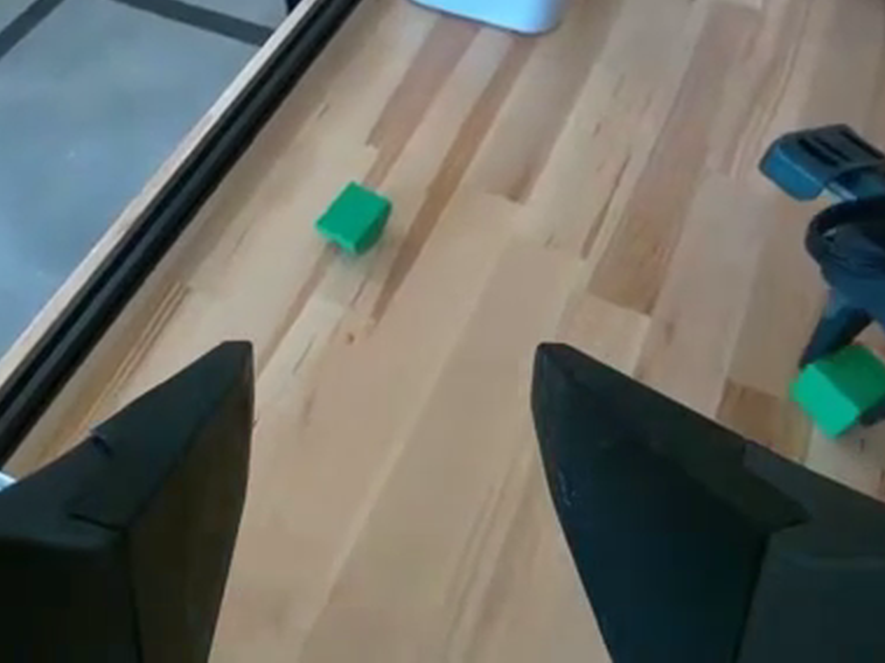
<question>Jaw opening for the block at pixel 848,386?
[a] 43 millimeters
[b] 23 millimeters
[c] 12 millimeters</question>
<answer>a</answer>
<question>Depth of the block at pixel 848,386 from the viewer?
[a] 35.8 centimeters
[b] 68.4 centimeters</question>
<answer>a</answer>
